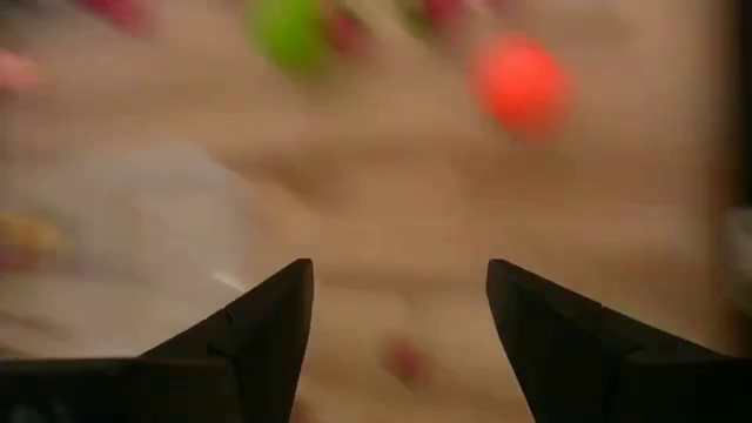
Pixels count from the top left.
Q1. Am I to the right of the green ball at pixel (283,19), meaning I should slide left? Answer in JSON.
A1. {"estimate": true}

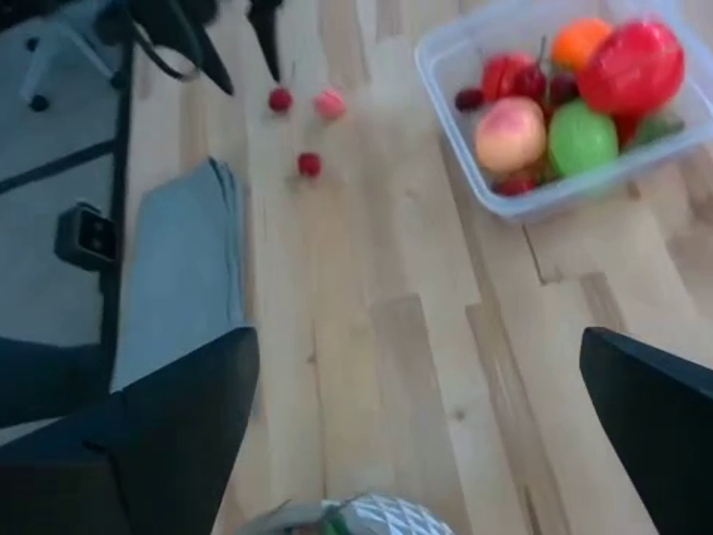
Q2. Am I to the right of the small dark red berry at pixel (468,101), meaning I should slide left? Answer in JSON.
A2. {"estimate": false}

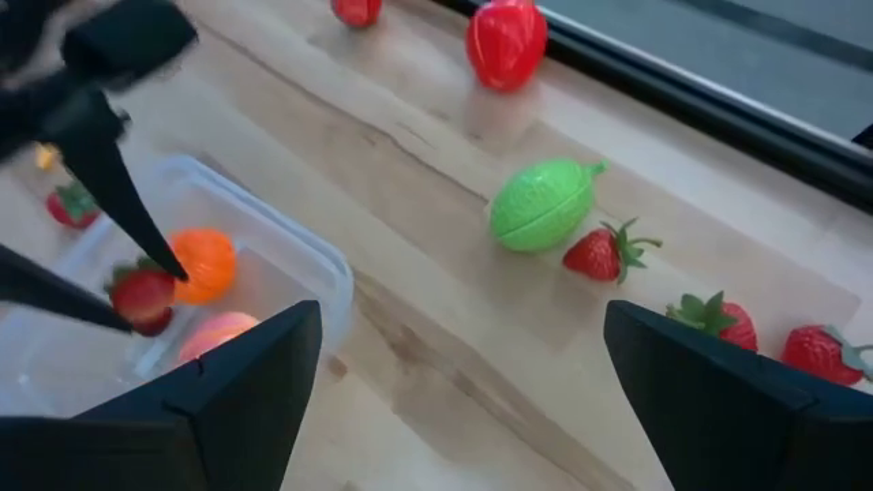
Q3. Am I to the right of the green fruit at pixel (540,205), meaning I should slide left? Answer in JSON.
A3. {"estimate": false}

